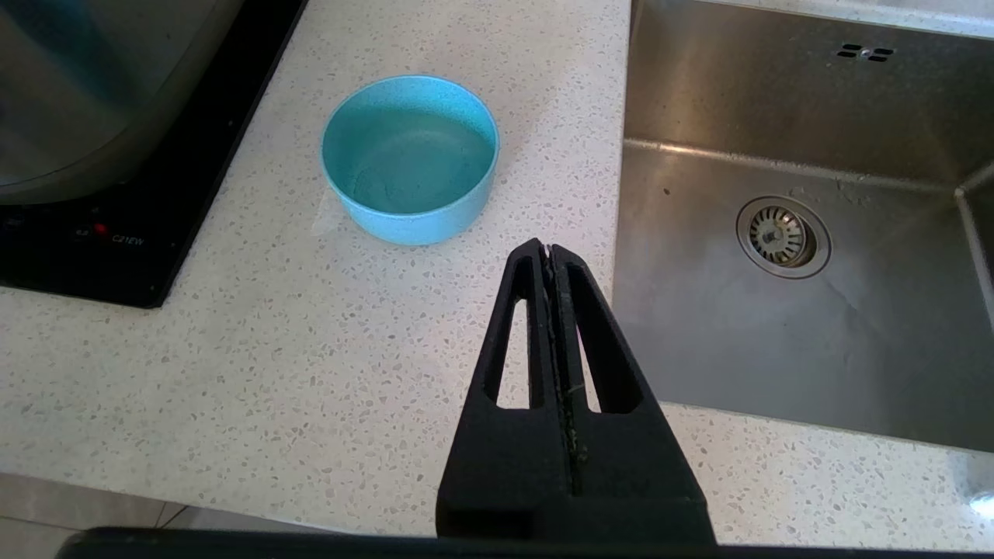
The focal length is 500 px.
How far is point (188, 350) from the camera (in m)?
0.300
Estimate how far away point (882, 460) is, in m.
0.282
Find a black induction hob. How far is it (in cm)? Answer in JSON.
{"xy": [95, 247], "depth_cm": 32.4}
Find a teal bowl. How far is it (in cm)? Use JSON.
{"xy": [412, 140], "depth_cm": 34.8}
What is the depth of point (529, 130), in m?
0.366
